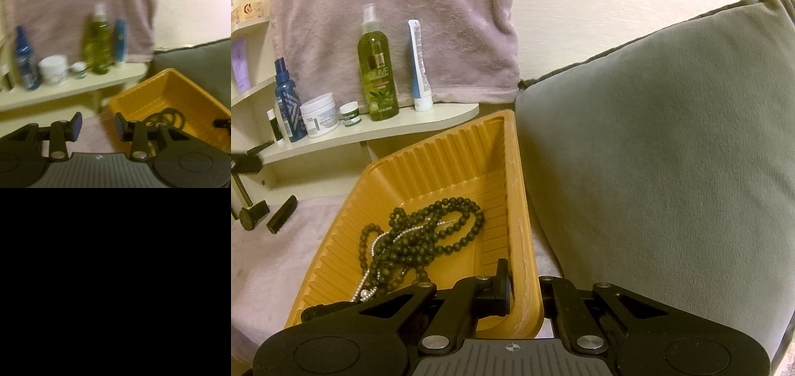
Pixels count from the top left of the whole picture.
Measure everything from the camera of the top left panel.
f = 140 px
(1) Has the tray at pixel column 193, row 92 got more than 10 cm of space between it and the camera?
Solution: yes
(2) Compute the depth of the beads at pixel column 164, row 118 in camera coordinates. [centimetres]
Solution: 34.1
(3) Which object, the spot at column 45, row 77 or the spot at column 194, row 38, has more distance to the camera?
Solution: spot at column 194, row 38
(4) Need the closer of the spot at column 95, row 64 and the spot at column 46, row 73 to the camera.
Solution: spot at column 46, row 73
